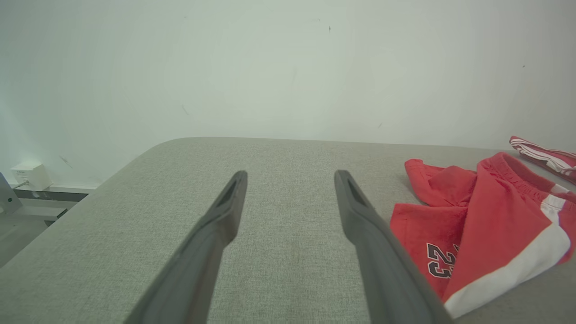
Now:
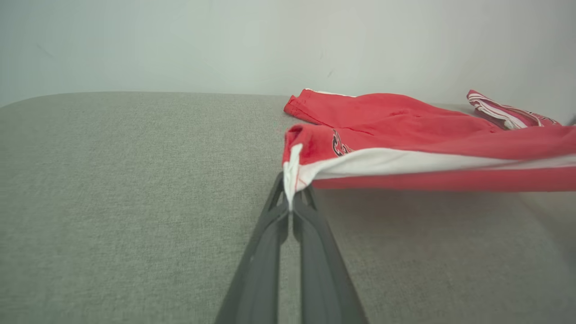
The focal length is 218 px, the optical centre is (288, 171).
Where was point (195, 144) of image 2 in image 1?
[286, 166]
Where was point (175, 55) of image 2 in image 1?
[265, 114]
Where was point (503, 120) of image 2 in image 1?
[545, 161]
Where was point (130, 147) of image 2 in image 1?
[247, 166]
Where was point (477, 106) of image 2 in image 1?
[519, 149]
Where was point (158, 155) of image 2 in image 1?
[264, 171]
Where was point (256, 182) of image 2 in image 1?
[325, 189]
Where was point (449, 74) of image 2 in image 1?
[497, 124]
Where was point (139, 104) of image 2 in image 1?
[247, 143]
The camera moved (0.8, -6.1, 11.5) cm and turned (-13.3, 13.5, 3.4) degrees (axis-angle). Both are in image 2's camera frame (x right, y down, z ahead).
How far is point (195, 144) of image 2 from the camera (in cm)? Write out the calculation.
Same point in image 1: (286, 166)
Lens distortion: small
Corrected for the turn = (286, 166) rotated by (13.3, -13.5, -3.4) degrees = (230, 115)
Parallax in x = 230 - 195 = 35 px
Pixels from centre = 230 - 288 = -58 px
Depth = (focal length · move right - pixels from centre · move ahead) / parallax = (218 · 0.8 - (-58) · 11.5) / 35 = (174.4 - (-667)) / 35 = 841.4 / 35 = 24.0 cm
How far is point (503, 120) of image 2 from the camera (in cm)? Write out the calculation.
Same point in image 1: (545, 161)
Lens distortion: too large to triangulate
Estimated depth ≈ 40.2 cm
